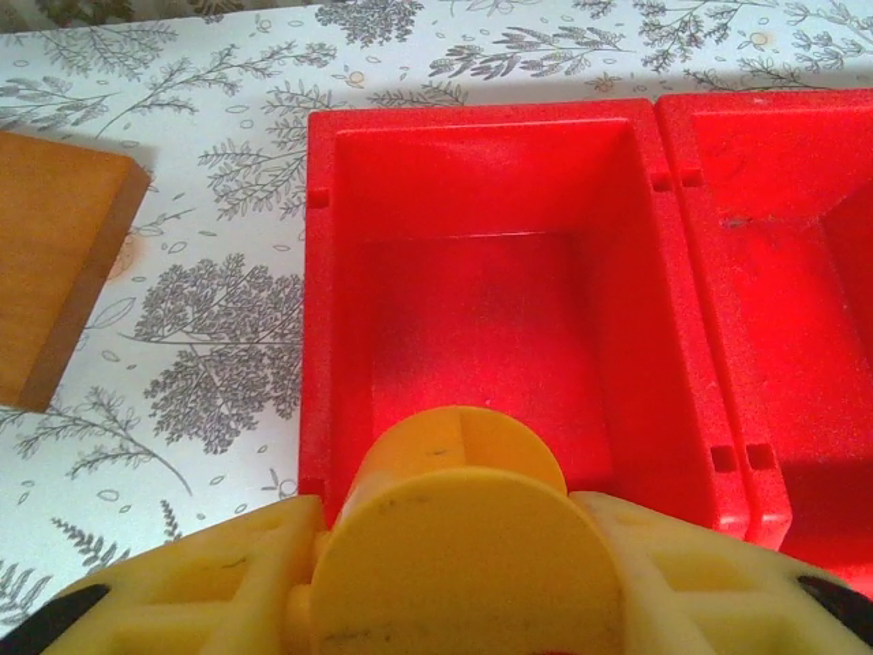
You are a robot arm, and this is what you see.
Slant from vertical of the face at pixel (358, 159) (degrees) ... 3
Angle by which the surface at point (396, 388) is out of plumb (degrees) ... 89
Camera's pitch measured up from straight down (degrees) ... 18
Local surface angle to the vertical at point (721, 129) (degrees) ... 3
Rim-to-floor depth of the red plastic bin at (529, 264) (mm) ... 74
